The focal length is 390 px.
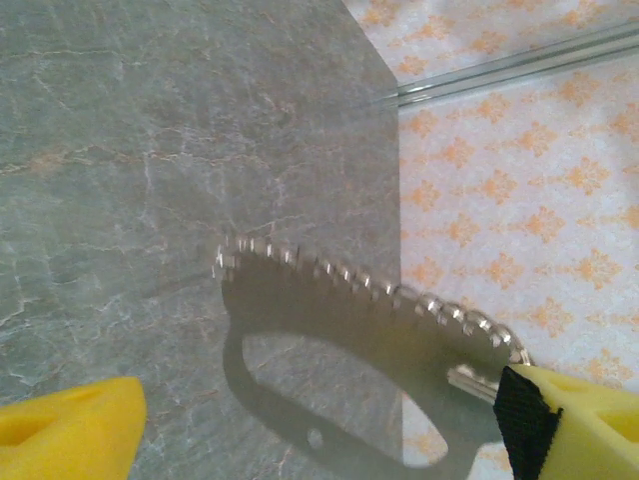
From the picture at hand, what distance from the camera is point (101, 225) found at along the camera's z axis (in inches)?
8.99

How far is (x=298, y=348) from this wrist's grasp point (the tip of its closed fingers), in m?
0.31

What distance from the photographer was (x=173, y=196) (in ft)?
0.90

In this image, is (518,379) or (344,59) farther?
(344,59)

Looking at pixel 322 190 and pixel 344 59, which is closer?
pixel 322 190

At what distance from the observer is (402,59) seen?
672mm

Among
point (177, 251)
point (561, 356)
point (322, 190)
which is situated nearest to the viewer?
point (177, 251)

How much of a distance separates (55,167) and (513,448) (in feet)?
0.78

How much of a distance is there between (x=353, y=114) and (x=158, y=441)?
1.484 feet

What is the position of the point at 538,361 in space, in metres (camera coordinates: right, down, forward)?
(0.337, 0.181, 0.585)

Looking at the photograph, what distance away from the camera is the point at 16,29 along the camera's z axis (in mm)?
198

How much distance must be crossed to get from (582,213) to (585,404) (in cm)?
63.1

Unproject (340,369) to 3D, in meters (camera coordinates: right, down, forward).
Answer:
(0.031, 0.152, 0.466)

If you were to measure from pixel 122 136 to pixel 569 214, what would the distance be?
0.62m

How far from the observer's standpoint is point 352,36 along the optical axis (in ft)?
1.84

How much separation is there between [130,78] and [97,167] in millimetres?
66

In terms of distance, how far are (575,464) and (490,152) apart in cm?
68.4

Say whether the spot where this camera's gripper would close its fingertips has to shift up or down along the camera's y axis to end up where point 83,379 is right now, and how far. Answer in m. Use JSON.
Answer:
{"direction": "down", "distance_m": 0.041}

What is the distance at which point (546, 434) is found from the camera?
75 millimetres

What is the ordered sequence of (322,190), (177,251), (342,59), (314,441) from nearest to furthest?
(177,251) → (314,441) → (322,190) → (342,59)

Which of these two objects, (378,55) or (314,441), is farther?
(378,55)

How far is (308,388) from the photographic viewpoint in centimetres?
40.4

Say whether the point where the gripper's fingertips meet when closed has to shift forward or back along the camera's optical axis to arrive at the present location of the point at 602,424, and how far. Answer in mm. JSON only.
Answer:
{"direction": "back", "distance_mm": 30}

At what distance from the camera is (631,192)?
1.837ft

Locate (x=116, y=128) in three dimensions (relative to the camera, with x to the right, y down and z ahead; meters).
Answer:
(-0.122, -0.069, 0.241)

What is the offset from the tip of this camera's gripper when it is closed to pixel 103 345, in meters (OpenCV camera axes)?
(-0.123, 0.025, 0.131)

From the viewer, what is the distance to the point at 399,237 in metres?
0.68
